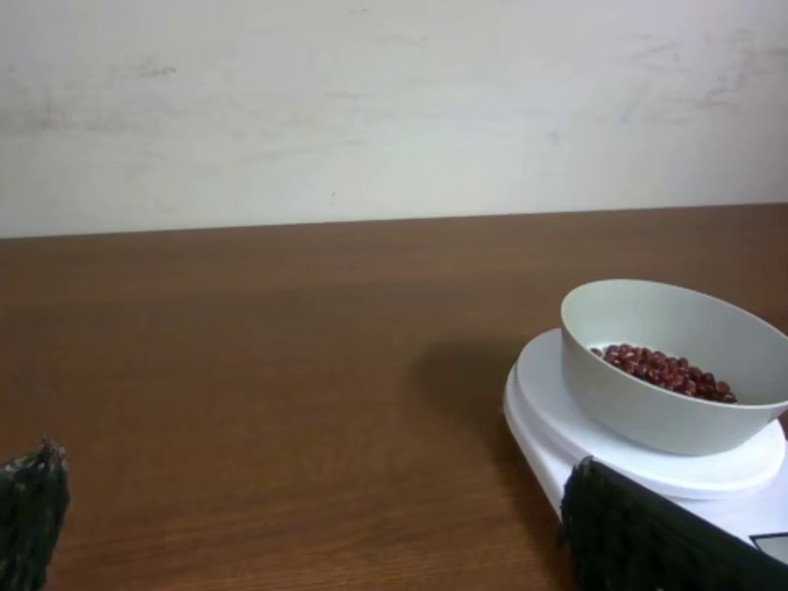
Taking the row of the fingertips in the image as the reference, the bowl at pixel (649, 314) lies above it.
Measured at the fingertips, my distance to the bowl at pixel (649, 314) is 32.6 cm.
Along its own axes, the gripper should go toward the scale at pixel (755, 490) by 22.4 cm to the right and 13.8 cm down.
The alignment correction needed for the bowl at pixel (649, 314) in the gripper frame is 21.1 cm to the right and 8.9 cm down.
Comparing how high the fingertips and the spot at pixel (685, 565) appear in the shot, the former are higher.
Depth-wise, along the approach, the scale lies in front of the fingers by 13.2 cm.
